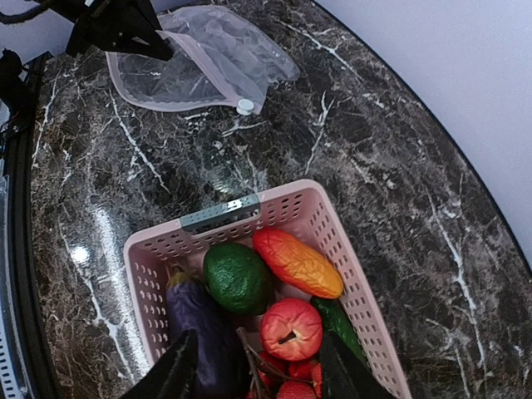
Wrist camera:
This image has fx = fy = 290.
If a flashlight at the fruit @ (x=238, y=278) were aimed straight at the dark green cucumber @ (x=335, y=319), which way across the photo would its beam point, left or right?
right
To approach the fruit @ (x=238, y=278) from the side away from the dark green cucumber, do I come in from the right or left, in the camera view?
left
